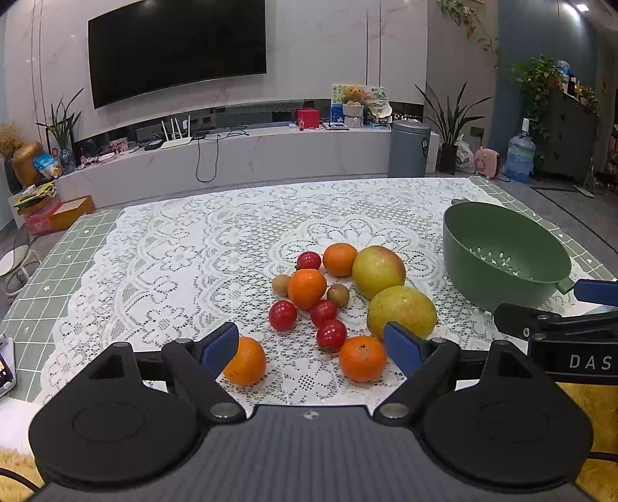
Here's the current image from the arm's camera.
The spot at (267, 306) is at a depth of 34.1 centimetres.
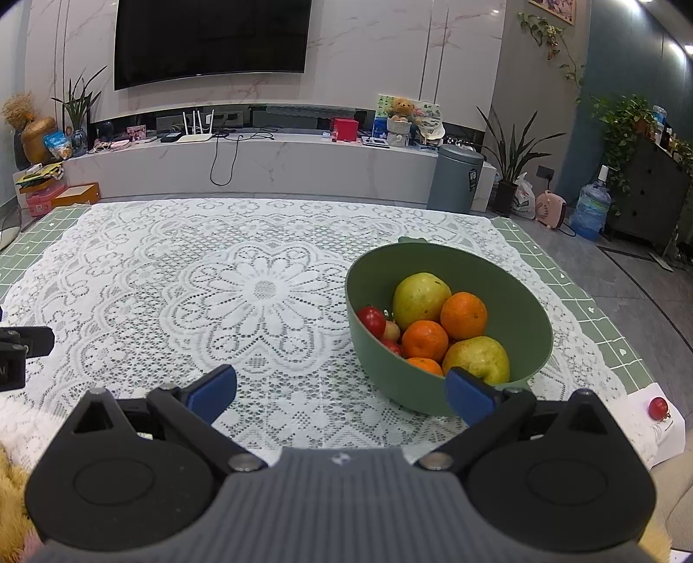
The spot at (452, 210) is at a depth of 165.5 centimetres.
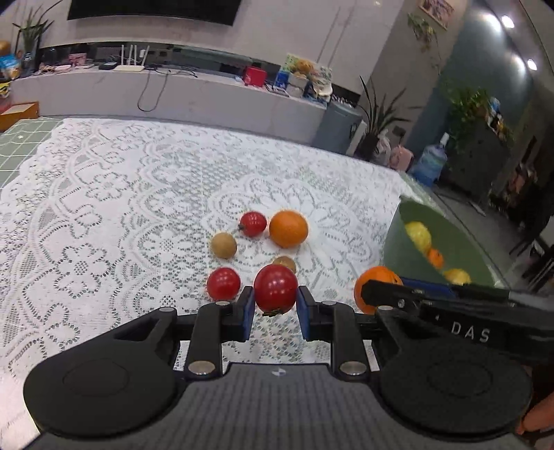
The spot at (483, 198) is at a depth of 288.4 centimetres.
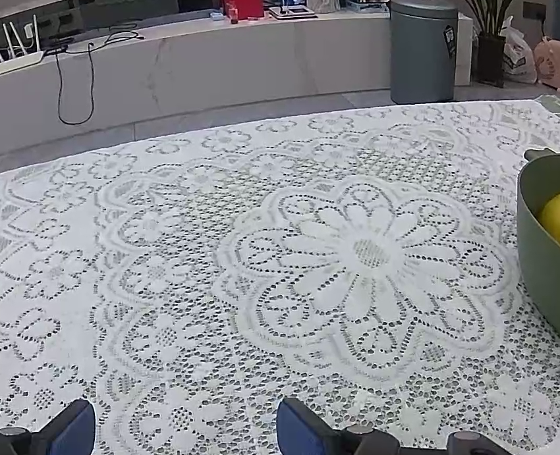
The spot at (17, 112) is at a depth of 158.6 centimetres.
